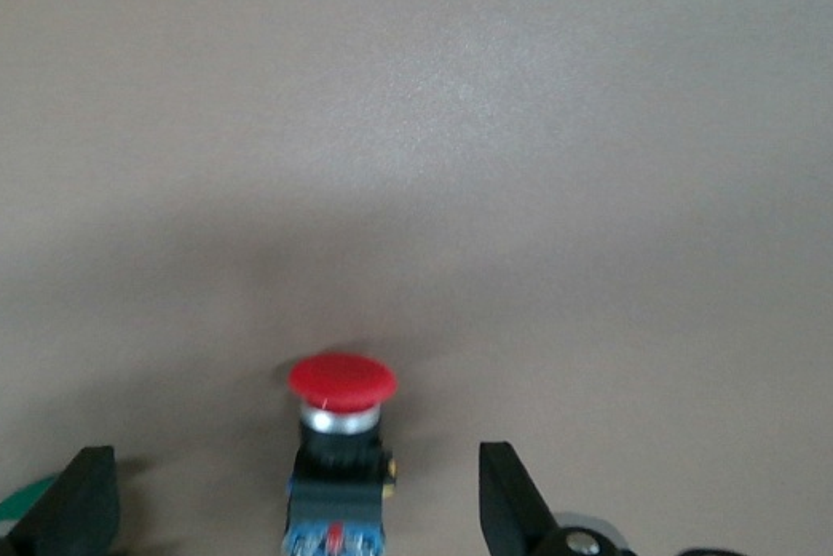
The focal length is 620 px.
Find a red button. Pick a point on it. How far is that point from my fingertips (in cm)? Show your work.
Where the fingertips would meet: at (298, 456), depth ≈ 16.4 cm
Red button: at (339, 459), depth ≈ 22.9 cm
Ahead = object depth − fingertip depth = 22.9 − 16.4 = 6.5 cm
Right of the fingertips ≈ 1.1 cm
Down from the fingertips ≈ 2.5 cm
Total distance = √(ahead² + right² + down²) = √(6.5² + 1.1² + 2.5²) = 7.1 cm
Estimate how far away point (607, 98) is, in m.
0.24
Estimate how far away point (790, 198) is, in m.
0.24
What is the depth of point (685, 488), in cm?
25.1
